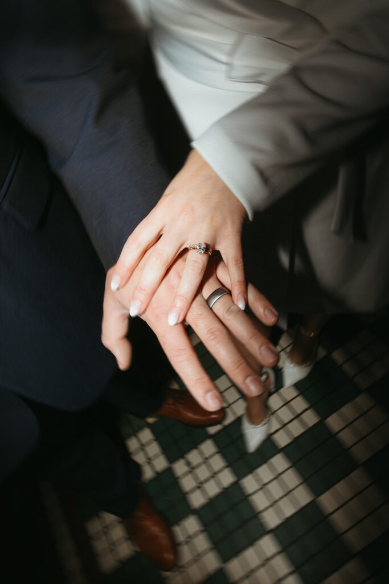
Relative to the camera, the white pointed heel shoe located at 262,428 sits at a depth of 87.1 cm.
